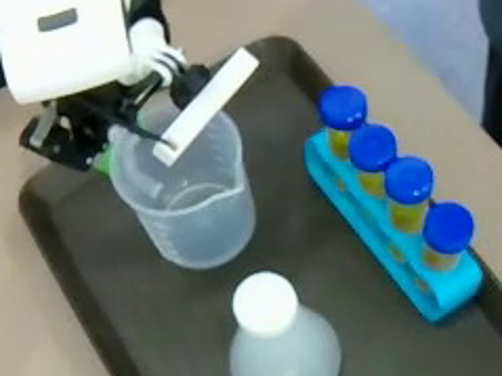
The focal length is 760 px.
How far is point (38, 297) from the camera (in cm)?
62.4
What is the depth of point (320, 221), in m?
0.625
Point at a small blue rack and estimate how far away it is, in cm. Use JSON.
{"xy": [437, 295], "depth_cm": 54.4}
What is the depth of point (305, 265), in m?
0.612
